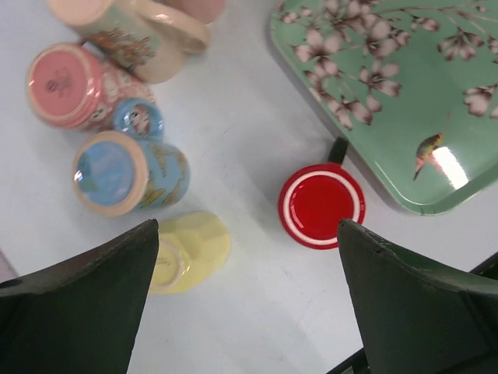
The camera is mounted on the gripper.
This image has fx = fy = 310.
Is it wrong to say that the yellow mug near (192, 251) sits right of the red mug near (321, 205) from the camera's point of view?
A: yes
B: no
A: yes
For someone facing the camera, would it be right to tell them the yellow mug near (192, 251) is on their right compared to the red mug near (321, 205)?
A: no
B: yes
B: yes
